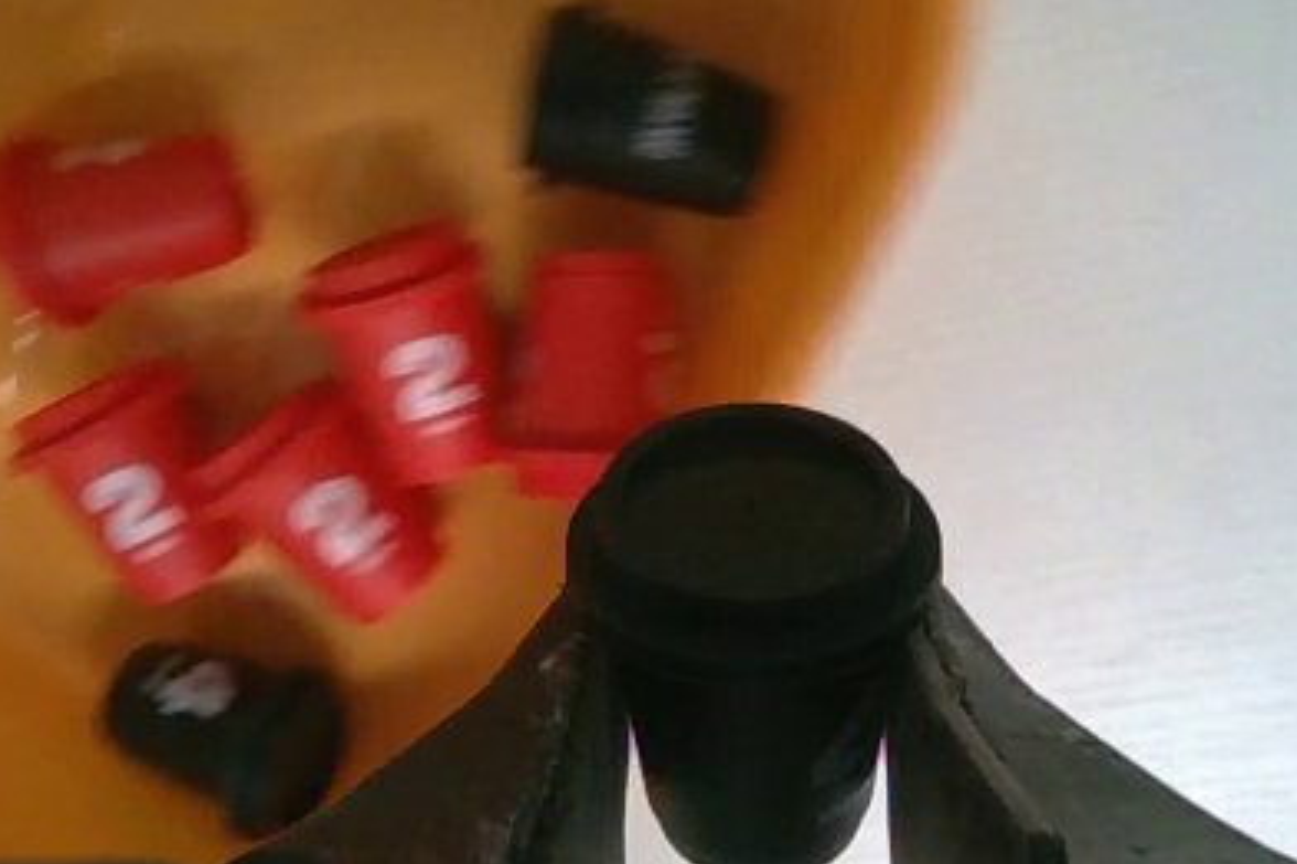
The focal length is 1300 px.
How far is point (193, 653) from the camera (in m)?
0.266
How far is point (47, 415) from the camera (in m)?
0.239
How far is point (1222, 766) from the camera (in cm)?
25.8
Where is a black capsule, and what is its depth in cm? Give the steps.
Position in the image: (229, 726)
Edges: (104, 714), (336, 767)
Apparent size = sqrt((336 - 104)**2 + (767 - 714)**2) = 238 px
Physical size ~ 4.7 cm
Depth = focal length * physical size / apparent size = 1300 * 4.7 / 238 = 25.7 cm
